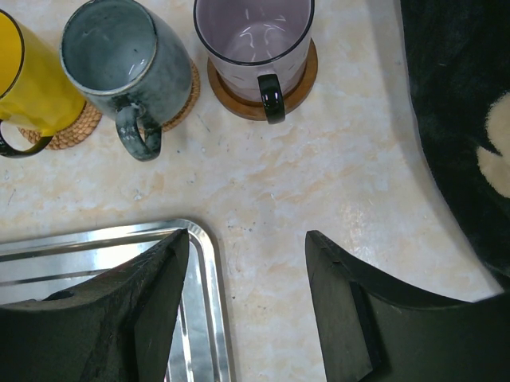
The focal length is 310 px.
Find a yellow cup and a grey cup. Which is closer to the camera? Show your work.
Yellow cup: at (40, 101), depth ~ 27.1 cm
Grey cup: at (123, 56), depth ~ 30.1 cm
Compare the depths: 27.1 < 30.1
Closer: yellow cup
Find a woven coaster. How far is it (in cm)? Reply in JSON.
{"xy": [82, 127], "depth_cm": 32.8}
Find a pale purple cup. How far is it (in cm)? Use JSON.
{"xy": [256, 40], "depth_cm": 29.9}
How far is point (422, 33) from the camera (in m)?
0.244
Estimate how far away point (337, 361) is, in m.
0.097
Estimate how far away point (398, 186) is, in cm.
29.3
